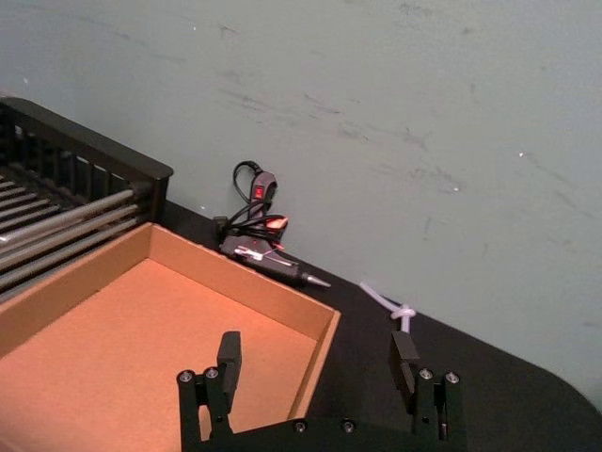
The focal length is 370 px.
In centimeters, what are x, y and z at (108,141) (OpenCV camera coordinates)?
(-19.6, -9.0, 37.0)

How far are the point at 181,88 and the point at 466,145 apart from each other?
311 millimetres

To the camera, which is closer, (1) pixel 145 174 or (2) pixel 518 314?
(1) pixel 145 174

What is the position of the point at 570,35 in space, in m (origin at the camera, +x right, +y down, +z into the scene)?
(0.209, -0.154, 0.287)

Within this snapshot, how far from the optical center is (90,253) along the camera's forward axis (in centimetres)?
29.9

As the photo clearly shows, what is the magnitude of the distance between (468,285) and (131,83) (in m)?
0.450

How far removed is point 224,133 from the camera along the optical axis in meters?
0.421

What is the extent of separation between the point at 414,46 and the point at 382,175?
0.120 metres

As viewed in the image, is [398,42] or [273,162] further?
[273,162]

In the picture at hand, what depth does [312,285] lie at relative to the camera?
16.17 inches

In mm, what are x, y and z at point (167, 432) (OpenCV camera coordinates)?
(-86, 128, 234)

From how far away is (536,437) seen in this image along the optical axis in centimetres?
31.9

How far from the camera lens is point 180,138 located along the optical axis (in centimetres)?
44.4

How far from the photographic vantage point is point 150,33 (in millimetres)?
407

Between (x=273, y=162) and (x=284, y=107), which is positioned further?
(x=273, y=162)

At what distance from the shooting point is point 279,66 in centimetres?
37.2

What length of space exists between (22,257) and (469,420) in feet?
1.198

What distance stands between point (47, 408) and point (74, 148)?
0.793ft

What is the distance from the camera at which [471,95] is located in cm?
32.5

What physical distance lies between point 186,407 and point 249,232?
258 mm

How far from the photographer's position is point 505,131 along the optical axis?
0.326m

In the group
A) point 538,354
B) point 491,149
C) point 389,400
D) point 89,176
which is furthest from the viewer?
point 538,354

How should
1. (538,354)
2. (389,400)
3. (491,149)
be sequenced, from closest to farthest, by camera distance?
(389,400)
(491,149)
(538,354)
